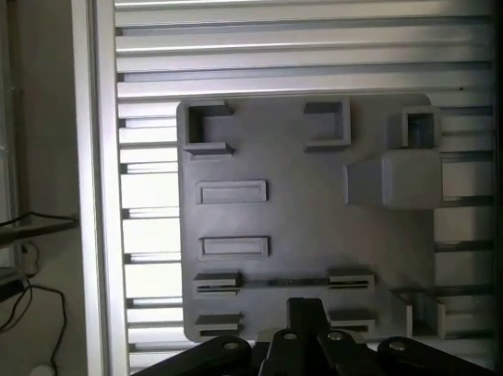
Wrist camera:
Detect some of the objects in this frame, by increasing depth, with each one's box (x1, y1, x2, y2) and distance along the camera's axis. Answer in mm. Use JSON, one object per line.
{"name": "gray plastic fixture board", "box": [177, 95, 444, 341], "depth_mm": 308}
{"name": "white power strip", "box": [20, 241, 40, 276], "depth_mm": 1157}

